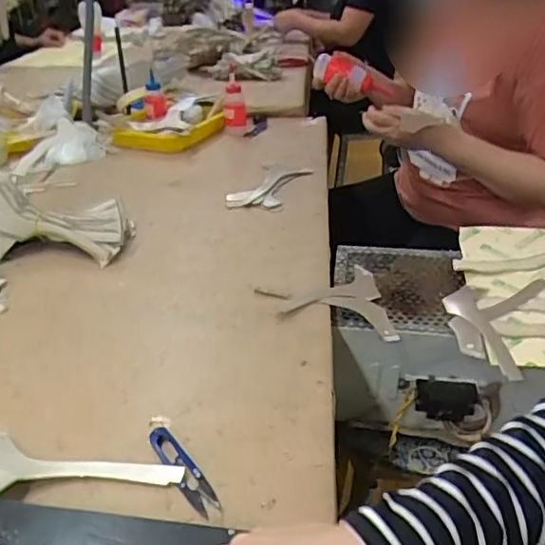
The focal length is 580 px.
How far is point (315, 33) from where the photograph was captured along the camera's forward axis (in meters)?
2.208

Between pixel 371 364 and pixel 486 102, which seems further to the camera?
pixel 486 102

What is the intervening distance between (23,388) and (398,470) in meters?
0.450

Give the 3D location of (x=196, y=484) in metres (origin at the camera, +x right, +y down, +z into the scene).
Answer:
(-0.064, 0.176, 0.486)

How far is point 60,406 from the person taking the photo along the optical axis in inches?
22.62

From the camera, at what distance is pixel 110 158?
1166 millimetres

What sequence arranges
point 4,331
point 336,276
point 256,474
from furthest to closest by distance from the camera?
point 336,276, point 4,331, point 256,474

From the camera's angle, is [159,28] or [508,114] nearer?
[508,114]

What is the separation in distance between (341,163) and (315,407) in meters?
1.853

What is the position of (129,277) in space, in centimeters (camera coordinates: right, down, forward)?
(-19.1, 0.7, 77.9)

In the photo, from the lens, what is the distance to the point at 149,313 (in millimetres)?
699

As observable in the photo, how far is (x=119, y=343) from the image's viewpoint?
64.8cm

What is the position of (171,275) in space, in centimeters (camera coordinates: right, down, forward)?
(-13.6, 0.4, 78.9)

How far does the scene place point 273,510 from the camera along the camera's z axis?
466mm

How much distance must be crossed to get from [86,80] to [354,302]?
3.006ft

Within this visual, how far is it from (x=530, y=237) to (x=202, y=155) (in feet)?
2.120

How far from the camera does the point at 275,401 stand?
1.836ft

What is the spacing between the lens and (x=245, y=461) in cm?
49.8

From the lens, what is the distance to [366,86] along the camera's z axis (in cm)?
108.9

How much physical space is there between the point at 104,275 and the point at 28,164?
1.575 ft

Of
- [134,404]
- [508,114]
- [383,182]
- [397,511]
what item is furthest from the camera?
[383,182]

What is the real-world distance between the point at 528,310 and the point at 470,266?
12.1cm
